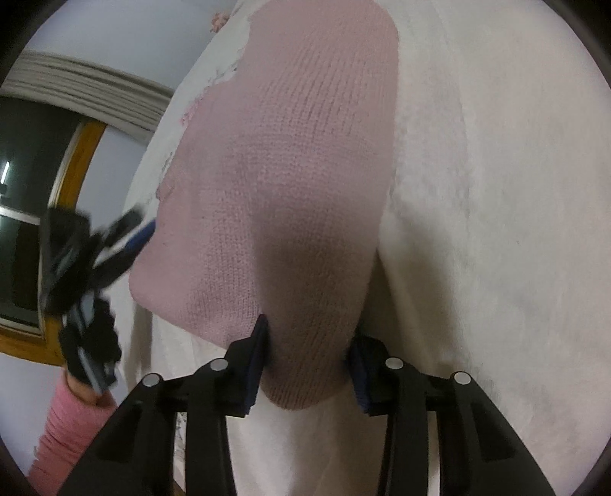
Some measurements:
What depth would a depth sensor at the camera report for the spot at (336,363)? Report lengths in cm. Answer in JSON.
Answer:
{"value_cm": 9.6}
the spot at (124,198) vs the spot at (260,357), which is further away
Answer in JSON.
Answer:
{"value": "spot at (124,198)"}
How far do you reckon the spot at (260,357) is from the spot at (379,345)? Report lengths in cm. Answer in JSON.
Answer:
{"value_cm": 5.0}
